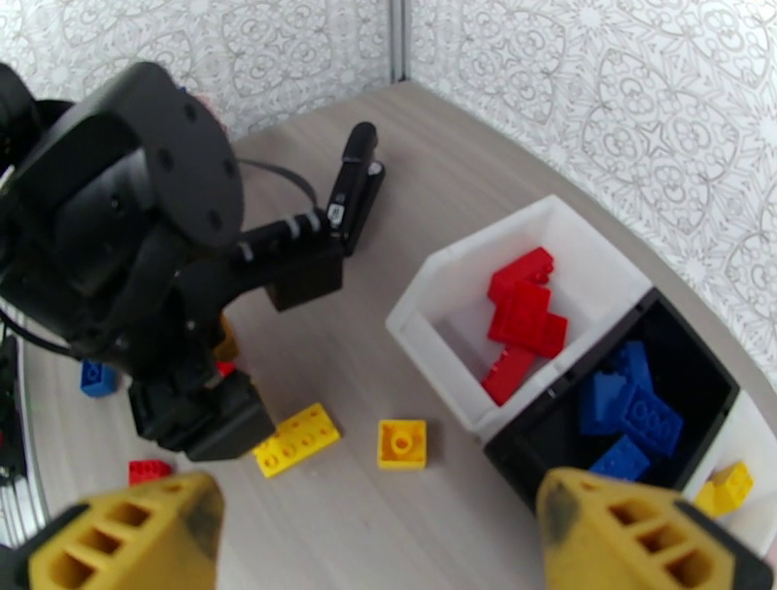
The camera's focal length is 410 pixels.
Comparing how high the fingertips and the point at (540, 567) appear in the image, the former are higher.
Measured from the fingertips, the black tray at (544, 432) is 23.4 cm away.
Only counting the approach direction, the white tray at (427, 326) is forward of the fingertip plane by 19.6 cm.
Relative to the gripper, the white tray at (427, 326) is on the right.
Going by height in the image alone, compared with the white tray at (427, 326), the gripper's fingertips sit lower.
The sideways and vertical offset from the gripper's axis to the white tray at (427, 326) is 2.9 cm to the right and 6.8 cm down.
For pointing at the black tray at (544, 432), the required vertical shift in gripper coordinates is down.
